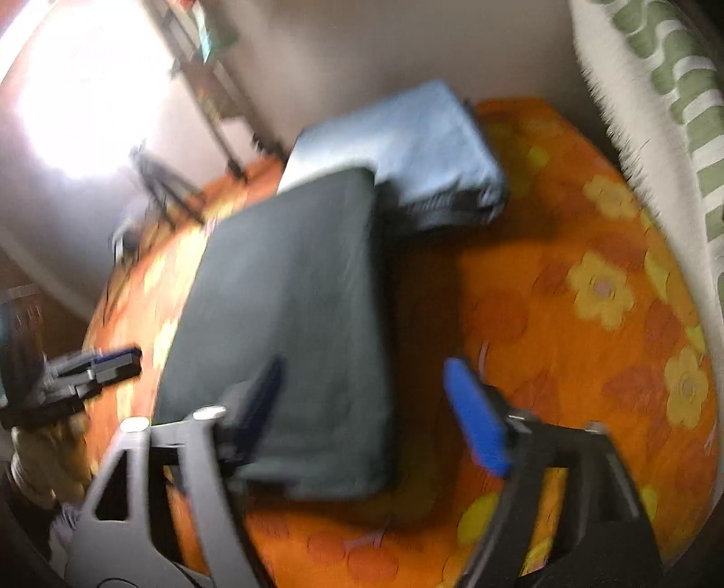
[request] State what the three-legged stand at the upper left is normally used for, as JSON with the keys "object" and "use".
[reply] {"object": "tripod", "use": "holding a device such as a camera or light steady"}
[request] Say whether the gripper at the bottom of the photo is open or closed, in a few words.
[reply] It is open.
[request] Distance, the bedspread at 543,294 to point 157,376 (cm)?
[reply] Approx. 41.7 centimetres
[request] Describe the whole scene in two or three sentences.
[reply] A dark, folded-looking item and a light blue one lie on an orange surface with a yellow floral pattern. A gripper with blue-tipped fingers reaches in from the bottom, and part of another gripper-like device shows at the left. A bright light glares at the upper left, and a green and white patterned fabric hangs at the upper right.
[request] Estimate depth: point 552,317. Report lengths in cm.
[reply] Approx. 16.8 centimetres
